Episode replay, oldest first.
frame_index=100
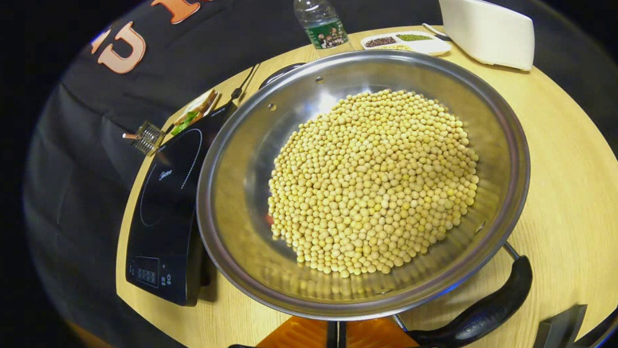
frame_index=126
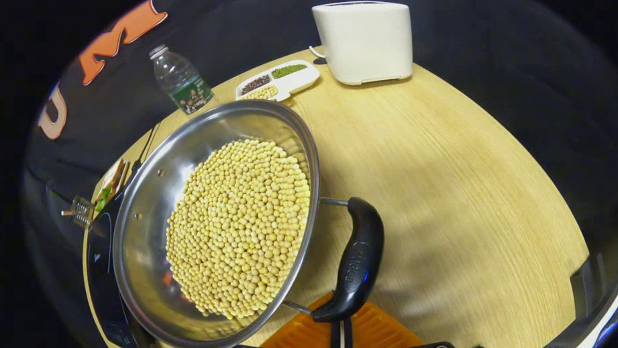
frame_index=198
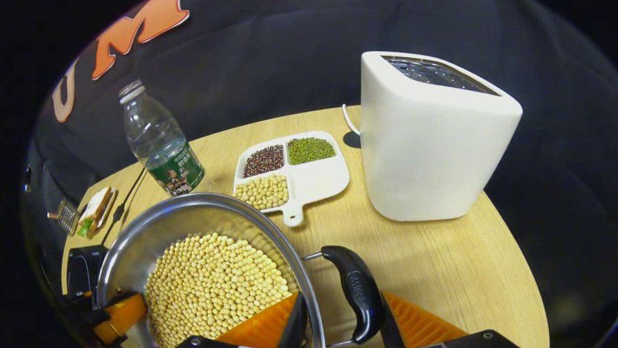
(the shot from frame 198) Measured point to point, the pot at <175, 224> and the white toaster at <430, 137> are 27.0 centimetres apart.
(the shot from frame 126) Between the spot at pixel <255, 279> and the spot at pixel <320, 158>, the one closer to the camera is the spot at pixel <255, 279>.
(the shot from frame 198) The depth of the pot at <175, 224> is 21.0 centimetres.
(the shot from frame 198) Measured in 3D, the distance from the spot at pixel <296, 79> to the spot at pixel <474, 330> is 55.7 centimetres.
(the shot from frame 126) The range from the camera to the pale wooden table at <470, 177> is 16.0 centimetres.
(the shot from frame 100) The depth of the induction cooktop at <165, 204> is 25.7 centimetres.
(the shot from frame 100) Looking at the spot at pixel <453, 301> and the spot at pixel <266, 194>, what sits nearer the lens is the spot at pixel <453, 301>.
